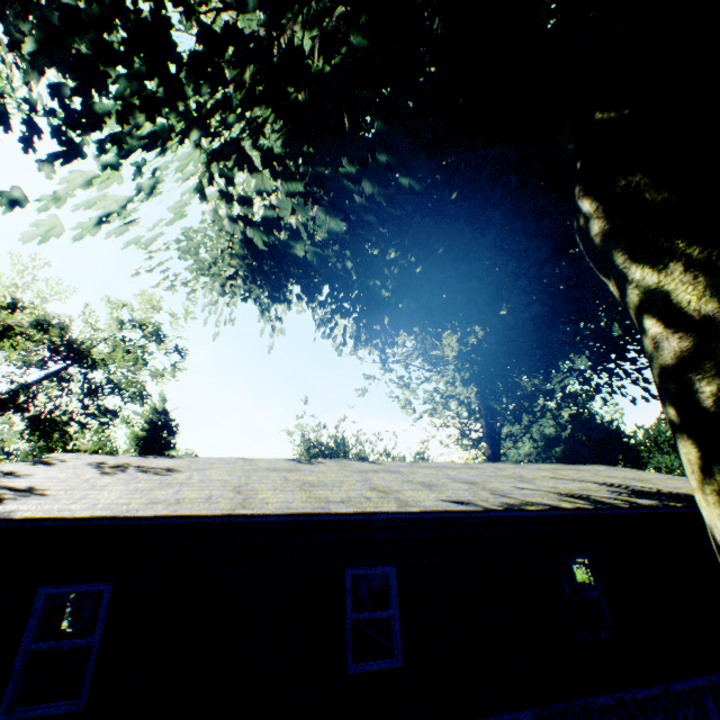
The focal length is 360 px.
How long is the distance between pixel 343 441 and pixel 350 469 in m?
36.1

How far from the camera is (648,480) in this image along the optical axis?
39.6 feet

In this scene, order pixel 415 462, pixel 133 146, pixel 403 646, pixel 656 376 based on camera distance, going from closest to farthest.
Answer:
pixel 656 376 → pixel 133 146 → pixel 403 646 → pixel 415 462

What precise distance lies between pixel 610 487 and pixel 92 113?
1350cm

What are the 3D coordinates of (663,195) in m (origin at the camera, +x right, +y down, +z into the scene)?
(3.03, -1.65, 3.60)

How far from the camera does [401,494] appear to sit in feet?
25.7

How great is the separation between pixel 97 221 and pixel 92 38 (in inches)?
130

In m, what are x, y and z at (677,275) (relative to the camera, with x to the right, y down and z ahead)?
(2.97, -0.79, 3.36)

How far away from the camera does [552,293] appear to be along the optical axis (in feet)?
45.5

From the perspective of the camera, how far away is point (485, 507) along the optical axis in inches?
277

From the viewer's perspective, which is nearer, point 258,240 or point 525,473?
point 258,240

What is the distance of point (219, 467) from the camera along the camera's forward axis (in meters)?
10.1

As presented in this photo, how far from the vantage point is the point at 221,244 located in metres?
8.96

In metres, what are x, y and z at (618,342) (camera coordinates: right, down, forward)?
(5.82, -0.39, 8.11)

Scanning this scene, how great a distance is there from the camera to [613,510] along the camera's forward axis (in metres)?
7.86

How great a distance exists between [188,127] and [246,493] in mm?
6322

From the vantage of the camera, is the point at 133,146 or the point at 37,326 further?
the point at 37,326

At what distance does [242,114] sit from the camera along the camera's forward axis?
5.71 metres

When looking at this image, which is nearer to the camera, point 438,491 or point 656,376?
point 656,376

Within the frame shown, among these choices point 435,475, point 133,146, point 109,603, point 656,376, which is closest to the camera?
point 656,376

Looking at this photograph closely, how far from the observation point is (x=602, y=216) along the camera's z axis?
4.12 meters

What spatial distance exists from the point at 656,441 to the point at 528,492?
222ft

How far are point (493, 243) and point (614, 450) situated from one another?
85.5m
